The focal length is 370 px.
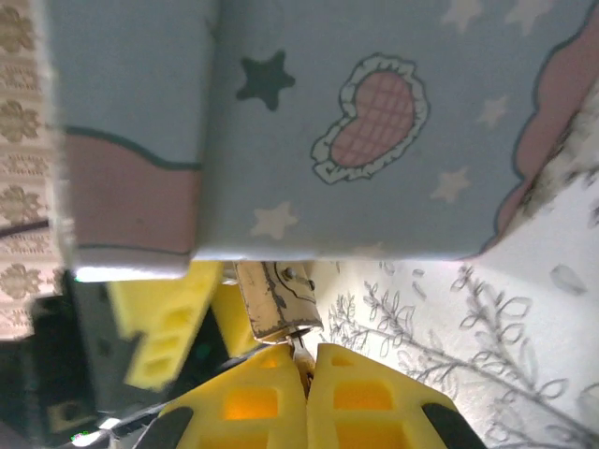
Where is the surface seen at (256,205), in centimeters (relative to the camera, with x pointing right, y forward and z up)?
(-0.7, 5.6, 0.3)

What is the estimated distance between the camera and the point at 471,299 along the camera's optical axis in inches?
3.10

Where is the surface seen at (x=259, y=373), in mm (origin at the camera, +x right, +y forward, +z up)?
(-9, 75, -31)

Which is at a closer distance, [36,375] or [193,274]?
[193,274]

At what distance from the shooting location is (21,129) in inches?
23.99

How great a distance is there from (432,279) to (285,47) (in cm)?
6.6

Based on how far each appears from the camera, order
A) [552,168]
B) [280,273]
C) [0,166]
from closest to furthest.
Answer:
[552,168] < [280,273] < [0,166]

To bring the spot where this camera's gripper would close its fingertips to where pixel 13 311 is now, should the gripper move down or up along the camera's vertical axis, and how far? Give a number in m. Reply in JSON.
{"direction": "down", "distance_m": 0.117}

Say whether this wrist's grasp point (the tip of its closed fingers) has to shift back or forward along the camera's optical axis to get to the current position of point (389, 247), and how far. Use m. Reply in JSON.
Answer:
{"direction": "back", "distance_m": 0.026}

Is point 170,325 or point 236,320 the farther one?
point 236,320

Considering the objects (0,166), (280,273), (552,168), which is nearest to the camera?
(552,168)

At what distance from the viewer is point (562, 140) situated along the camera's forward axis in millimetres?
62

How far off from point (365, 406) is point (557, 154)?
0.059 metres

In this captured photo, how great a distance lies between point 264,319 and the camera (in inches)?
3.60

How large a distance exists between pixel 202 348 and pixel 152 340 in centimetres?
4.2

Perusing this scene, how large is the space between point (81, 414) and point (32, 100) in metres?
0.658

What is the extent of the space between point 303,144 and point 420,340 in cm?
6.5

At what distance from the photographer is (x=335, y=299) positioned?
0.449ft

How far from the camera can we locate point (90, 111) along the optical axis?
4.2cm

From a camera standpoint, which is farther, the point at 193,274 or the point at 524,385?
the point at 193,274

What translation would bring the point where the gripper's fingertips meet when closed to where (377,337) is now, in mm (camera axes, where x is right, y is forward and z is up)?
(22, 17, 1)

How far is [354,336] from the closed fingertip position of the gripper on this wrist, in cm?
3.5

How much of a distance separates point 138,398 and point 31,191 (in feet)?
2.179

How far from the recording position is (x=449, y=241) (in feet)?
0.231

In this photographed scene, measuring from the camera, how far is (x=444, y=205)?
2.57 inches

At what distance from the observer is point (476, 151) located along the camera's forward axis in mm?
61

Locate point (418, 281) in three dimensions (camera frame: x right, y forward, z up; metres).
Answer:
(0.030, 0.095, -0.015)
